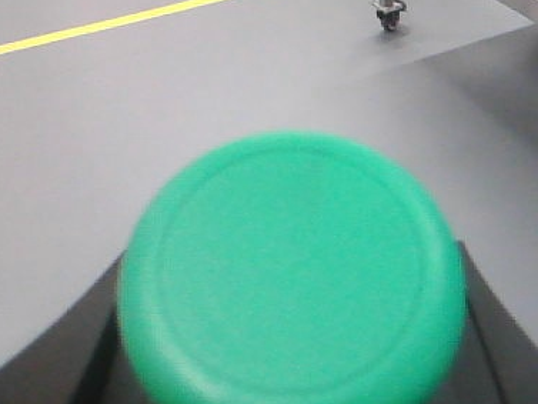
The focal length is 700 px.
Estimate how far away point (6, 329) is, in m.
1.345
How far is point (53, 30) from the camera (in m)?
2.299
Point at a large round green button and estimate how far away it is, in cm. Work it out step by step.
Pixel: (290, 294)
Edge pixels: (119, 298), (463, 298)
Size in pixels = 463 - 119 = 344 px
True size: about 4.0 cm
Distance from the camera = focal length * true size / size in pixels = 700 * 4.0 / 344 = 8.1 cm
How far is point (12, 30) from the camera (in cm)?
230.3
